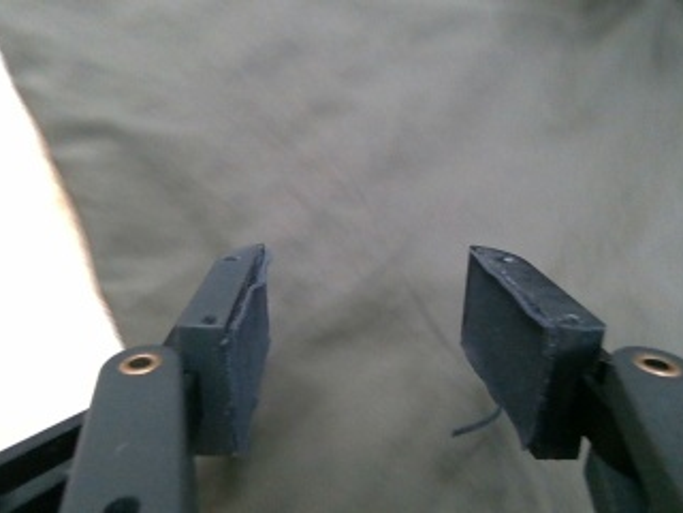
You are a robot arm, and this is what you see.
closer: the spot at pixel x=389, y=201 or the spot at pixel x=489, y=317 = the spot at pixel x=489, y=317
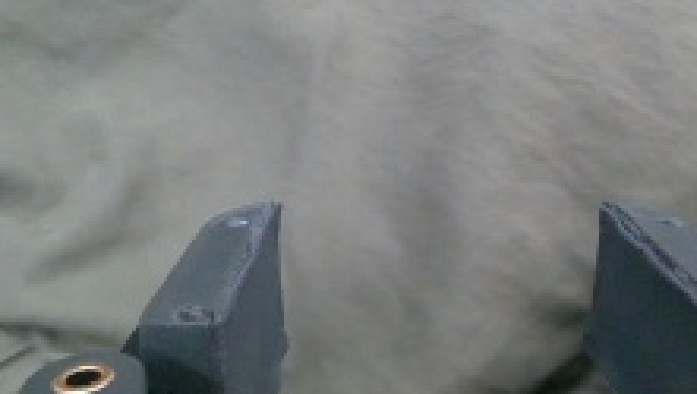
closer: the spot at pixel x=673, y=67 or the spot at pixel x=45, y=143 = the spot at pixel x=673, y=67
